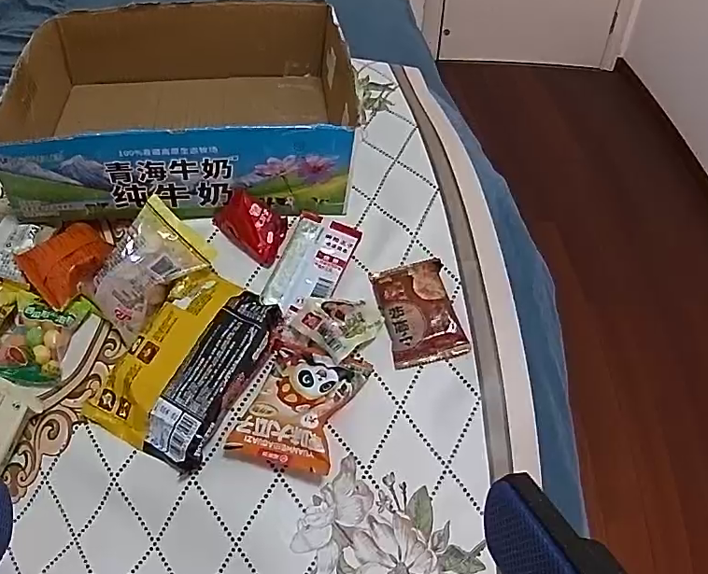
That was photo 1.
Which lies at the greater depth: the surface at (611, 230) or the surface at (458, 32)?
the surface at (458, 32)

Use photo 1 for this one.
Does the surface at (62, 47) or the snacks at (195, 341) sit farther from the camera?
the surface at (62, 47)

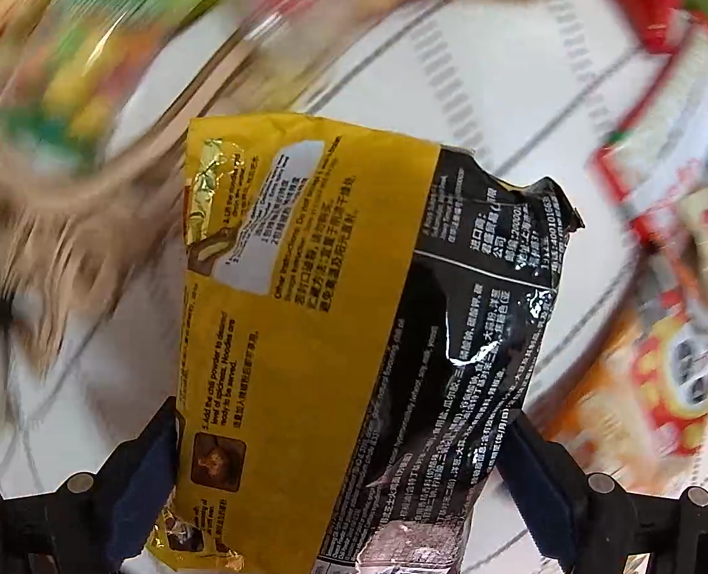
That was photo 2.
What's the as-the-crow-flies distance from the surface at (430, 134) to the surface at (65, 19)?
15.3 cm

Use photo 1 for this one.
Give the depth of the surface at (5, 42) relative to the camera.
132.9 cm

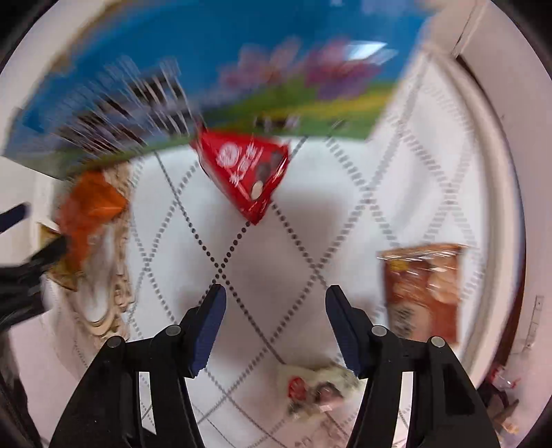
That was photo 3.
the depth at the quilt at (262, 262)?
13.9 cm

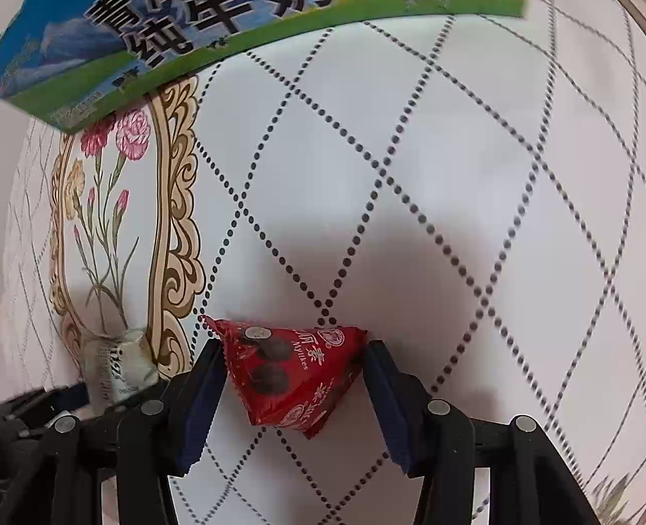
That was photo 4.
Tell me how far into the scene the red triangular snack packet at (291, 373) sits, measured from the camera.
9.2 cm

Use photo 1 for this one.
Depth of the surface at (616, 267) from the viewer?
158.3 cm

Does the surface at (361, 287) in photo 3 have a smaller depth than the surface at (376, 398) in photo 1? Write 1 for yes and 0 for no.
1

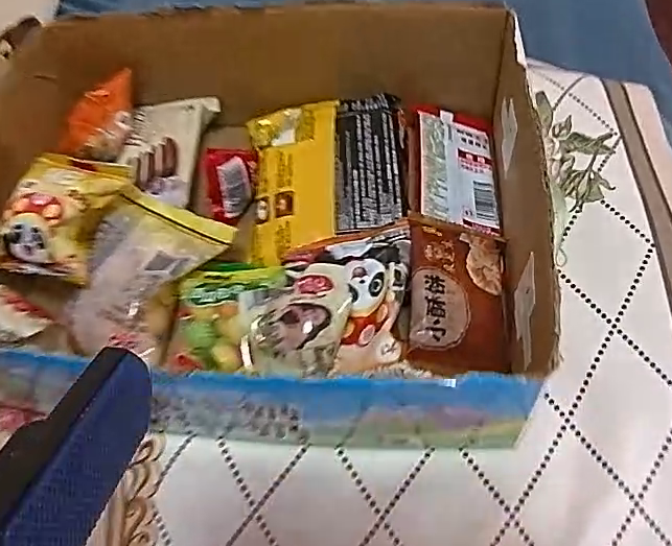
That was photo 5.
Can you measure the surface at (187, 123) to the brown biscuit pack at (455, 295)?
22.6 cm

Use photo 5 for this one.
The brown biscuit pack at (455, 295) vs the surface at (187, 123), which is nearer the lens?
the brown biscuit pack at (455, 295)

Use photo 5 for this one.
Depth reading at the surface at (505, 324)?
36.5 cm

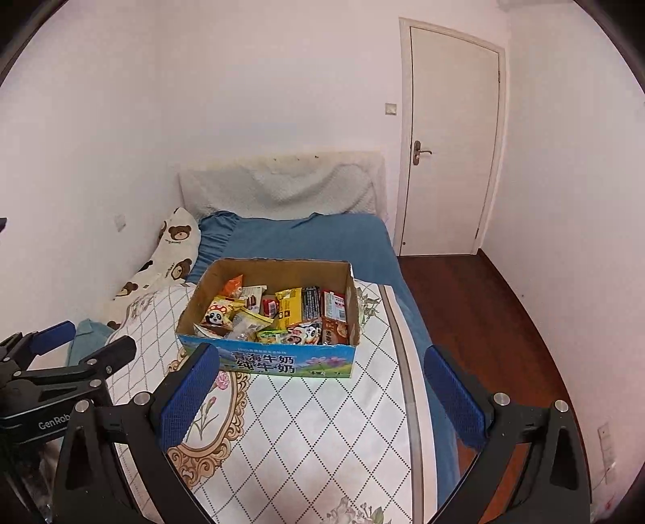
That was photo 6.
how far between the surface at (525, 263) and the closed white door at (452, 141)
106.7 cm

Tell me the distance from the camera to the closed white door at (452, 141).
148.6 cm

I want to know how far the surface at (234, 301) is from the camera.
53.8 cm

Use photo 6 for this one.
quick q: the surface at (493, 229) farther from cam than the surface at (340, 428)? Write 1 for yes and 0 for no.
1

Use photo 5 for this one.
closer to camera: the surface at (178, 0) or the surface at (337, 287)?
the surface at (337, 287)

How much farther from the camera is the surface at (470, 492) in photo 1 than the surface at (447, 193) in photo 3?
31.2 cm

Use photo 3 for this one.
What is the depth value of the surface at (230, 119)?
12.4 cm

